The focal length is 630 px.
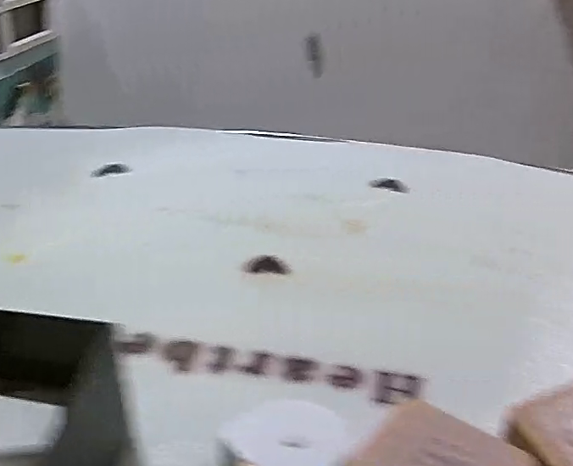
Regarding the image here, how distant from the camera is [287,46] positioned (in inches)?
47.41

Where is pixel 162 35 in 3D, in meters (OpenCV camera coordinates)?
(-0.242, -0.411, 1.239)

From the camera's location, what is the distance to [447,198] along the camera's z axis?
546 millimetres

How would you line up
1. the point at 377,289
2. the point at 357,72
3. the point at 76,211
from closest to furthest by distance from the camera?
the point at 377,289 → the point at 76,211 → the point at 357,72

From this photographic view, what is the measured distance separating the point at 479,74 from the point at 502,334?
876 mm

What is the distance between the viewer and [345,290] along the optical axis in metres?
0.420

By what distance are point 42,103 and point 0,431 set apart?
1137mm

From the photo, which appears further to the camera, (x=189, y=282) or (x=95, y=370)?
(x=189, y=282)

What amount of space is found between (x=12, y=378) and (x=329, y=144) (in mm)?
433

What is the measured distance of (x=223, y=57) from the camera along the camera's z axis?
1237 mm

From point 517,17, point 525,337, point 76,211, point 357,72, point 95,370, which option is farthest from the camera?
point 357,72

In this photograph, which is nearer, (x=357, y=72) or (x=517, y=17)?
(x=517, y=17)

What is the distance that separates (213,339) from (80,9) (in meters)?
1.095

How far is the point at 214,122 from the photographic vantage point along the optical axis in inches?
51.12

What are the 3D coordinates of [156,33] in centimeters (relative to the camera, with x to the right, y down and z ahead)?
(-25.5, -41.6, 124.1)

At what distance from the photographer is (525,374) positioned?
34.8 centimetres

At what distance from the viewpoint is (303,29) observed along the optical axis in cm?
118.1

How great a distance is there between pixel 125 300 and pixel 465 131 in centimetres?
94.3

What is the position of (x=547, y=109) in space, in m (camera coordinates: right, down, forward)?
(0.509, -0.247, 1.138)

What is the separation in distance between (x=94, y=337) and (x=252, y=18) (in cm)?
103.2

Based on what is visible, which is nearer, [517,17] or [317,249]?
[317,249]

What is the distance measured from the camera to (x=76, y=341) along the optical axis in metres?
0.275

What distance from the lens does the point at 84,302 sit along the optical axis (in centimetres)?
40.2
